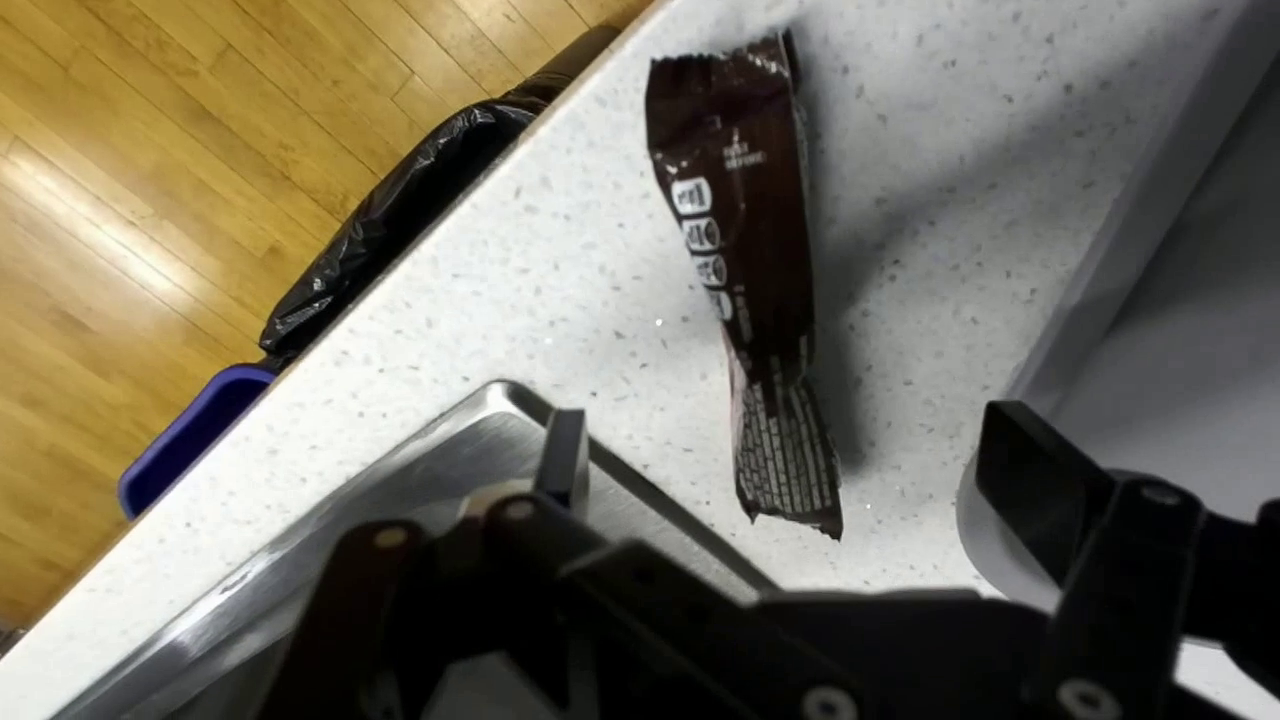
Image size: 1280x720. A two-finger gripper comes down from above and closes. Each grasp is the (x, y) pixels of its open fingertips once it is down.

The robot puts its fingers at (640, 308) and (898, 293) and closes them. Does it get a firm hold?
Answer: Yes

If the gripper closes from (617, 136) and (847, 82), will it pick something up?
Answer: No

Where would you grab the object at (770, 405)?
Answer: [[687, 337], [858, 311]]

